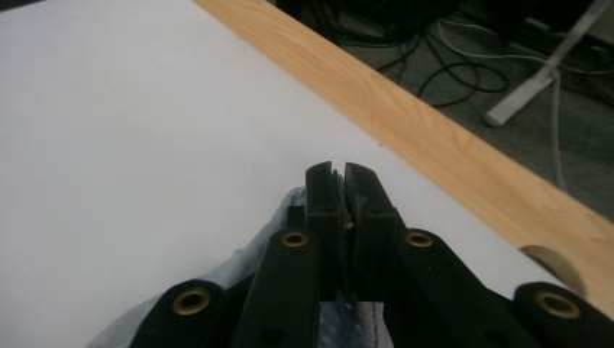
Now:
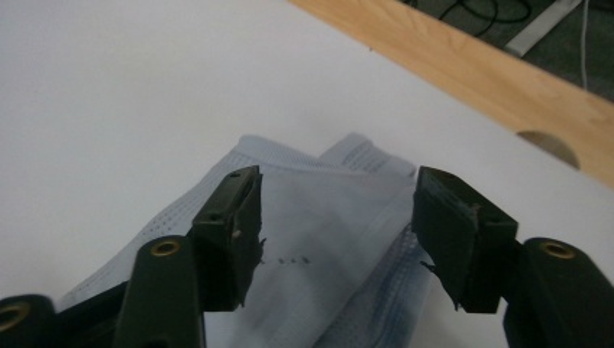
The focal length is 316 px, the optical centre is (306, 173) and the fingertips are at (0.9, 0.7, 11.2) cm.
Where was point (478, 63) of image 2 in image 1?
[483, 164]
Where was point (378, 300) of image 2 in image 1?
out of view
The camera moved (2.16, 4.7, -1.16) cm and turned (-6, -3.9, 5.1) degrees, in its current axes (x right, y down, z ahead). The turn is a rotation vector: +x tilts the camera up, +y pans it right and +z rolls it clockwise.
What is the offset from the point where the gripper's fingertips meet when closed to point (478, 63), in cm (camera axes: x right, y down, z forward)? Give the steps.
Match in image 1: (483, 164)
Lens distortion: small
With the camera's turn undone = (483, 164) rotated by (6, 3.9, -5.1) degrees = (512, 112)
Parallax in y = 112 - 63 = 49 px
Pixels from centre = 112 - 173 = -61 px
Depth = (focal length * move down - pixels from centre * move ahead) / parallax = (316 * 4.7 - (-61) * (-1.16)) / 49 = (1485.2 - 70.76) / 49 = 1414.44 / 49 = 28.9 cm
Right of the camera: about 15.9 cm
Down from the camera: about -10.2 cm
From the fingertips = (right, down, depth) - fingertips = (15.9, -10.2, 28.9) - (0.9, 0.7, 11.2) = (15.0, -10.9, 17.7) cm
Is that point where the fingertips would close? no
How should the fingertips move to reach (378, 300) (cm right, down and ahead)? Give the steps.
Match in image 1: out of view, so can't triangulate
Depth by eye: about 16.0 cm
Right of the camera = (x - centre x) * depth / focal length = (378 - 306) * 16.0 / 316 = 3.6 cm
Down from the camera = (y - centre y) * depth / focal length = (300 - 173) * 16.0 / 316 = 6.4 cm
From the fingertips = (right, down, depth) - fingertips = (3.6, 6.4, 16.0) - (0.9, 0.7, 11.2) = (2.7, 5.7, 4.8) cm
Is that point where the fingertips would close? no
